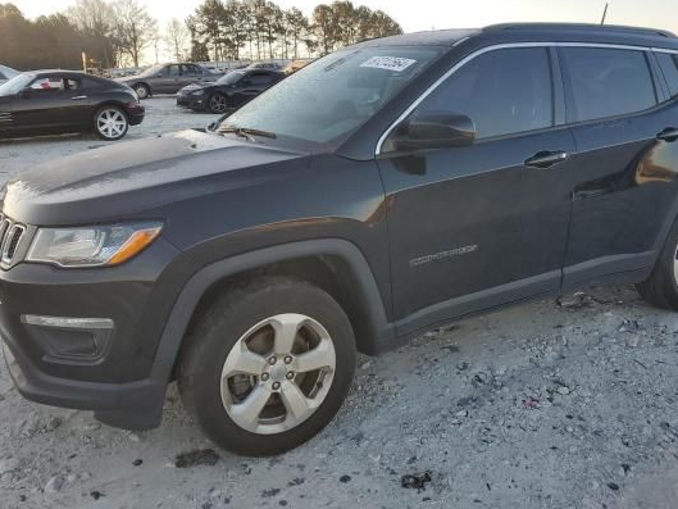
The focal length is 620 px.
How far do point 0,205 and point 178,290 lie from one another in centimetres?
103

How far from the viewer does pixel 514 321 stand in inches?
153

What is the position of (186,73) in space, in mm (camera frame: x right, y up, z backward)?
(-6458, 7662, -26404)

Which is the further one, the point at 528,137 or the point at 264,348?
the point at 528,137

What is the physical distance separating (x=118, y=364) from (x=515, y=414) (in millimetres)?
1793

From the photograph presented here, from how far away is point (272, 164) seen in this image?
253 cm

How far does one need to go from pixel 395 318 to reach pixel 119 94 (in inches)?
436

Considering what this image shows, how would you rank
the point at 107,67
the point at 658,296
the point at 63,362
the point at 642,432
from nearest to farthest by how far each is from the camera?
the point at 63,362 → the point at 642,432 → the point at 658,296 → the point at 107,67

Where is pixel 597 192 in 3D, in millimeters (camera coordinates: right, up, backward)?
(1382, 328, -3272)

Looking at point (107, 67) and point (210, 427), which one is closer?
point (210, 427)

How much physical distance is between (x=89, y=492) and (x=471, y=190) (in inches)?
80.2

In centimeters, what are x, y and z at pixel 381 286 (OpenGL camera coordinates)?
(18, -14, -270)

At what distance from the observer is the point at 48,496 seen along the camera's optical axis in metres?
2.47

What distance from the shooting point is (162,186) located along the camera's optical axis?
236 cm

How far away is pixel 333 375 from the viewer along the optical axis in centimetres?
269

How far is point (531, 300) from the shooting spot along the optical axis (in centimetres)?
324

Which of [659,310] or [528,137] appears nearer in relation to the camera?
[528,137]

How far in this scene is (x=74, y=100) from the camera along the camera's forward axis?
1176cm

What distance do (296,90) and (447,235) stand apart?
1.30 m

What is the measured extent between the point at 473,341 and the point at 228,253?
6.12 feet

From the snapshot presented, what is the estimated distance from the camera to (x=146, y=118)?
16.9 m

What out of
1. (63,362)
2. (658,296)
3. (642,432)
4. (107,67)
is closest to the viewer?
(63,362)

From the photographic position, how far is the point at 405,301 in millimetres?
2800
